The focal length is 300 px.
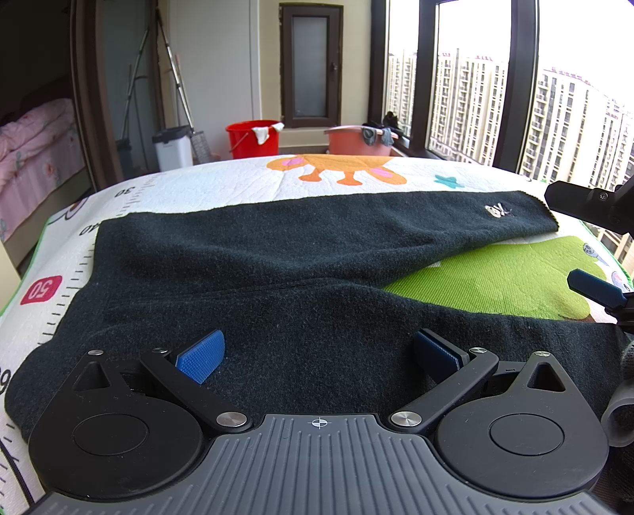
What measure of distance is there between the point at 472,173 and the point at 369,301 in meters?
0.366

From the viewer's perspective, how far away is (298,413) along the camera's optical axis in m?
0.120

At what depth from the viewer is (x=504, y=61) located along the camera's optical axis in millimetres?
759

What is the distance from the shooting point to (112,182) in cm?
112.1

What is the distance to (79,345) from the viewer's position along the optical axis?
131mm

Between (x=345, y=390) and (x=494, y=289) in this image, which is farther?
(x=494, y=289)

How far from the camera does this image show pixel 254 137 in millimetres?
1575

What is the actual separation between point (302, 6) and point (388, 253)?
2.187 metres

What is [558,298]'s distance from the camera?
190 millimetres

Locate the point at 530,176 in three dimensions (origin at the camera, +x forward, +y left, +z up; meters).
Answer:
(0.815, -0.750, 0.295)

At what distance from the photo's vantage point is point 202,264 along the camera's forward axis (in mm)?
183

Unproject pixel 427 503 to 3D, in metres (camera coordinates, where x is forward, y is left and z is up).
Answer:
(0.037, -0.020, -0.044)

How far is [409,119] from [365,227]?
1693 millimetres

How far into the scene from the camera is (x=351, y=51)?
1.737 meters

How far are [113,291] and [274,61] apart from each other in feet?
6.901

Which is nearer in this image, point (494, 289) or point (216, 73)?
point (494, 289)

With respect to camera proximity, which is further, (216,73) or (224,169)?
(216,73)
